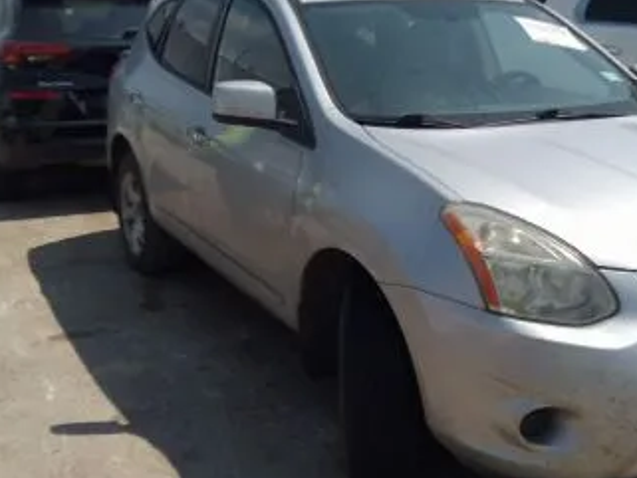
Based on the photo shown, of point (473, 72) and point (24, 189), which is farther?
point (24, 189)

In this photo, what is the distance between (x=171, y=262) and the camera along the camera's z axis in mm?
5456

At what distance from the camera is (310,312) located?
3.51m

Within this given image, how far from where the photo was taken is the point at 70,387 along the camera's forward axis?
4.13 metres

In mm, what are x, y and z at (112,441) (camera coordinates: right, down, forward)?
(-763, 751, 3640)

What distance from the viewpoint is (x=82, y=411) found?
3.91 metres

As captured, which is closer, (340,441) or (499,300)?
(499,300)

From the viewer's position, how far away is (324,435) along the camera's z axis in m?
3.64

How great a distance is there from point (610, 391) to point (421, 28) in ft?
6.37

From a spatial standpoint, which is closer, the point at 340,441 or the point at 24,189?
the point at 340,441

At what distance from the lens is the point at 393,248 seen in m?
2.86

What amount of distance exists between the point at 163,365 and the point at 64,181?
4346mm

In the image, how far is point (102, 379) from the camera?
4.20 m

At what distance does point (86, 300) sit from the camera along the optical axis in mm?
5256

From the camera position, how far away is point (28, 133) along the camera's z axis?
7016 millimetres

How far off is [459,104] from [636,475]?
1.54 m

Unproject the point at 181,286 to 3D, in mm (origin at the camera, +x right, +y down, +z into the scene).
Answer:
(-758, 264, 5422)

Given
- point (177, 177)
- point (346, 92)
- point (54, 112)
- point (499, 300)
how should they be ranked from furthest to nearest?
point (54, 112) > point (177, 177) > point (346, 92) > point (499, 300)

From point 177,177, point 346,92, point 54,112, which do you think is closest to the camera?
point 346,92

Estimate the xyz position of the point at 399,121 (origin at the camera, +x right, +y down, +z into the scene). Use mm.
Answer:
(286, -410, 3359)

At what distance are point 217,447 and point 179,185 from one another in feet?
4.98

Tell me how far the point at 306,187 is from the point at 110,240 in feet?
11.0

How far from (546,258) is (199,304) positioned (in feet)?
9.29
